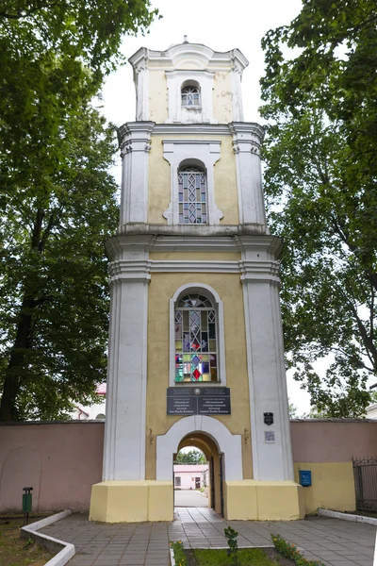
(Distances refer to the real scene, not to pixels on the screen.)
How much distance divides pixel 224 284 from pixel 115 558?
7472mm

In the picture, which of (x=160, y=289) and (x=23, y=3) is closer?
(x=23, y=3)

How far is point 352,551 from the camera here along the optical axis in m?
6.94

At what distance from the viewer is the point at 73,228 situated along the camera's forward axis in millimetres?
16875

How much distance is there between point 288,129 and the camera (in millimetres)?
17516

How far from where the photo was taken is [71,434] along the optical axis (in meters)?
13.7

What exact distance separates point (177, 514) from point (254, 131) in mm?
10539

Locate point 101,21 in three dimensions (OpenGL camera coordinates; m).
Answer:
(-1.70, 5.10, -9.78)

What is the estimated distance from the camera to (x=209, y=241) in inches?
516

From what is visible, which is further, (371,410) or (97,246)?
(371,410)

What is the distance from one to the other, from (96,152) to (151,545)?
43.8 feet

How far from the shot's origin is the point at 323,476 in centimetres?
1303

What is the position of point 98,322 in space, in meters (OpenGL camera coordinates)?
(-2.90, -1.26, -16.19)

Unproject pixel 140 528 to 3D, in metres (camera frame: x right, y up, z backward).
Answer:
(-0.90, -4.66, -9.52)

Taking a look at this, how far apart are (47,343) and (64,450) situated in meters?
3.86

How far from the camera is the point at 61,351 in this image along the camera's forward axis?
15.8 meters

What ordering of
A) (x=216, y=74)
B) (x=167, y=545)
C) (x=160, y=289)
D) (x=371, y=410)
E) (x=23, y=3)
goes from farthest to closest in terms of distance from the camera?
1. (x=371, y=410)
2. (x=216, y=74)
3. (x=160, y=289)
4. (x=23, y=3)
5. (x=167, y=545)

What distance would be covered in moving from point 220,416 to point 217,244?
435 cm

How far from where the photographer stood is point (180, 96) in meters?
15.4

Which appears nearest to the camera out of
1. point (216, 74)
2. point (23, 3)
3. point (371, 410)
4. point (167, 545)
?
point (167, 545)

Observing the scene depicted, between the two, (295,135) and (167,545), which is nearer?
(167,545)

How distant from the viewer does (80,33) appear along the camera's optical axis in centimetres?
1010

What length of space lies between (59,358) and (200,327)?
5495 mm
